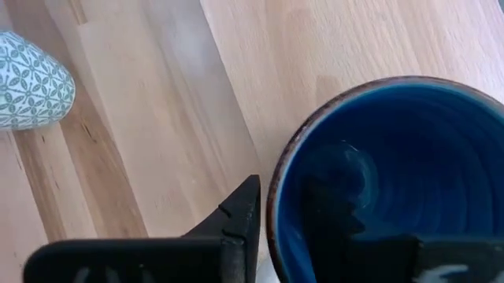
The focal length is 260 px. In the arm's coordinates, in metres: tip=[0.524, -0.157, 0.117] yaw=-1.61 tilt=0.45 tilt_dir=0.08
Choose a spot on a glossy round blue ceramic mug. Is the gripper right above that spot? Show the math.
Glossy round blue ceramic mug: at (394, 181)
Spot straight below the gripper: (281, 185)
Gap right in the image ≈ 0.066 m
Gap up in the image ≈ 0.000 m
Image right, in the arm's axes = (cos(yaw), sin(yaw)) = (cos(-1.61), sin(-1.61)) = (-0.039, -0.999)
Image up, in the arm's axes = (-sin(yaw), cos(yaw)) = (0.999, -0.039)
Move = gap right × image right + gap up × image up = 0.066 × (-0.039, -0.999) + 0.000 × (0.999, -0.039) = (-0.003, -0.066) m
New position = tip + move = (0.524, -0.157) + (-0.003, -0.066) = (0.521, -0.223) m
Length of the move = √((-0.003)² + (-0.066)²) = 0.066 m
Lined up (within 0.02 m)? 0.066 ≥ 0.02, so no
